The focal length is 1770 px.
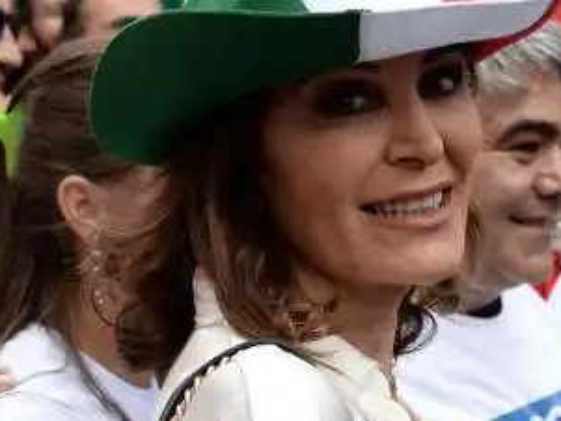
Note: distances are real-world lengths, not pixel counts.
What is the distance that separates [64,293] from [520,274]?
0.75 meters

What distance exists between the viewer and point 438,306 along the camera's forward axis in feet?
8.02

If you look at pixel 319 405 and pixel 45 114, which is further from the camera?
pixel 45 114

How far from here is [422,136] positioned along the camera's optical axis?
1861 mm

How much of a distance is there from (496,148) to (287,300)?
1.30 meters

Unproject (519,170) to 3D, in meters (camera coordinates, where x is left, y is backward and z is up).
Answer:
(-0.41, -3.05, 0.07)

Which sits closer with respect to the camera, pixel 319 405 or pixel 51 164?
pixel 319 405

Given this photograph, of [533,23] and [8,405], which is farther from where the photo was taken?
[8,405]

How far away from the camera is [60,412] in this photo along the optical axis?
8.49 ft

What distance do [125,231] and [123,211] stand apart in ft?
0.69

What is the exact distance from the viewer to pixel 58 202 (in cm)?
287

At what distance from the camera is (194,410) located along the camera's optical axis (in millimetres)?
1605

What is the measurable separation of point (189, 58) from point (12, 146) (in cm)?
139

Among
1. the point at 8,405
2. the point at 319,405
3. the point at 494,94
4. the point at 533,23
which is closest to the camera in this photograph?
the point at 319,405

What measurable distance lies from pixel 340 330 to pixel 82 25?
12.3 ft

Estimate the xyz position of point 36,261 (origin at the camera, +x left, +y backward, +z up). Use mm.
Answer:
(408, -2935, -85)

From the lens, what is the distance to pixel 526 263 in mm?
2946

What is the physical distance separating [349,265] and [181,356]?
22cm

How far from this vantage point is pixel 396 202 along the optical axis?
1869 mm

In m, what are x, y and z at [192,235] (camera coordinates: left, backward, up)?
(0.09, -1.88, -0.03)

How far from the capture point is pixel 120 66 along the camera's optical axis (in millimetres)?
1796

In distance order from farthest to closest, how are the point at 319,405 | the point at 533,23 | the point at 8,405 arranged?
the point at 8,405 → the point at 533,23 → the point at 319,405

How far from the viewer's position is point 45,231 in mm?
2911
